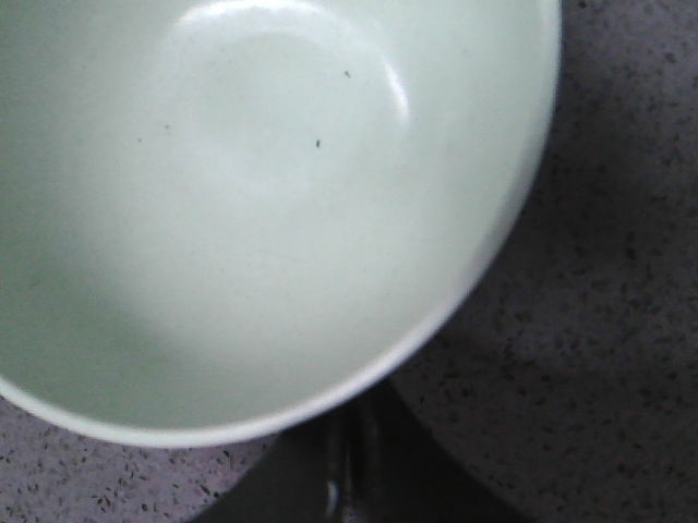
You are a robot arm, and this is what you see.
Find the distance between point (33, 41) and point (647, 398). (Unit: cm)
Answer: 17 centimeters
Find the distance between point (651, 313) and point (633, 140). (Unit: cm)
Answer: 4 centimeters
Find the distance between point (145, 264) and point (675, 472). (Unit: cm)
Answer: 13 centimeters
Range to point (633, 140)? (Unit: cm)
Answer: 13 centimeters
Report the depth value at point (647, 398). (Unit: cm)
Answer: 13 centimeters
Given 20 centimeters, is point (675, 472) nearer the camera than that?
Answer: Yes
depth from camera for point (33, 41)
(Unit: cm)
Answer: 13 centimeters
